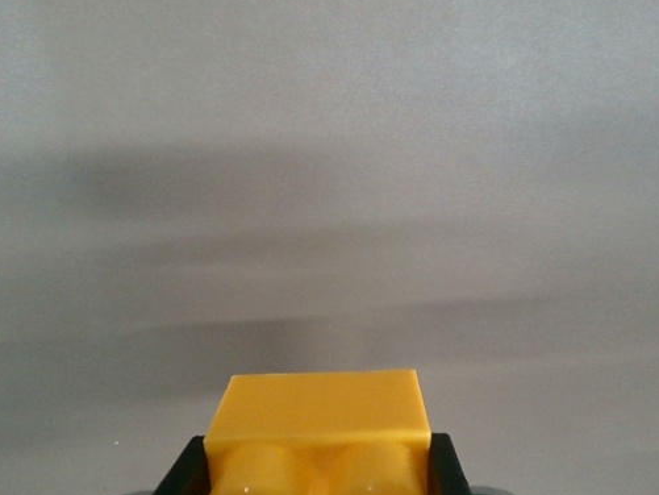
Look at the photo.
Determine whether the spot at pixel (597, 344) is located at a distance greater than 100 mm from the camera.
yes
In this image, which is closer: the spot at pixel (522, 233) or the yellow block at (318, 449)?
yellow block at (318, 449)
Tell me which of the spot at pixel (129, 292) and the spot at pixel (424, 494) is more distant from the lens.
spot at pixel (129, 292)
